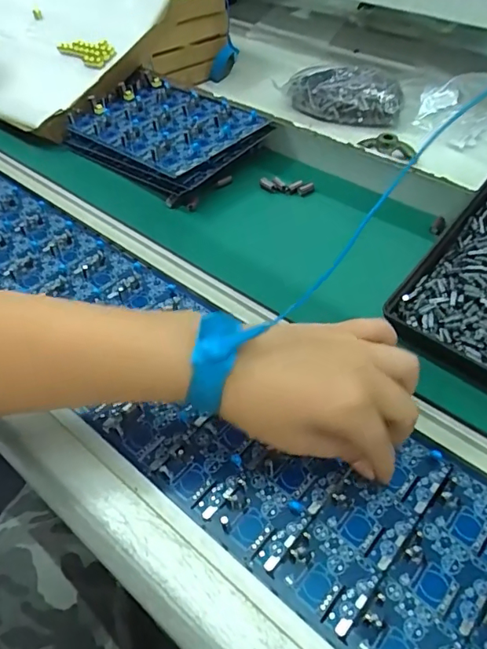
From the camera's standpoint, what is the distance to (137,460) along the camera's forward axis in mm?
342

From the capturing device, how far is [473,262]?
394 millimetres

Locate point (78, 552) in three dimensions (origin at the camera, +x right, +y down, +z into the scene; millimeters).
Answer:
(-144, 199, 439)

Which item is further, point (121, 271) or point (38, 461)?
point (121, 271)

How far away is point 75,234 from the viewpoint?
49.6 cm

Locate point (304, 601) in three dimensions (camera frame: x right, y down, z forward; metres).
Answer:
(0.034, 0.155, 0.282)

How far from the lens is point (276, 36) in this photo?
1028 millimetres

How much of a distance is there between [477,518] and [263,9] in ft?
4.140

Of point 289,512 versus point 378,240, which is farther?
point 378,240

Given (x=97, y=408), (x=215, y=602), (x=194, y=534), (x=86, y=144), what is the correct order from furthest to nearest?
(x=86, y=144)
(x=97, y=408)
(x=194, y=534)
(x=215, y=602)

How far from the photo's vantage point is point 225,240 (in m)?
0.503

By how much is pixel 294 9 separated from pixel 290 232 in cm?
88.5

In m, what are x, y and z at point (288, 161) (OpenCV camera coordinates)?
(0.049, -0.175, 0.542)

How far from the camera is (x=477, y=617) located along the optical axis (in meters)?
0.272

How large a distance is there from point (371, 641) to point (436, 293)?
238 millimetres

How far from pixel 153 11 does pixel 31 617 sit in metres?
0.707

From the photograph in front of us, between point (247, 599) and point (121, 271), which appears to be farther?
point (121, 271)

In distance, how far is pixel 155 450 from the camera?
34.7 centimetres

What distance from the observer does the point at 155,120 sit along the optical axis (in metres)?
0.548

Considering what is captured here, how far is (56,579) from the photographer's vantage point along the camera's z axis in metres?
0.425

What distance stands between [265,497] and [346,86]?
70.3cm

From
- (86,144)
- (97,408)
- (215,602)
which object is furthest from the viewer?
(86,144)

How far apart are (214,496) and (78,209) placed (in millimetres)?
339
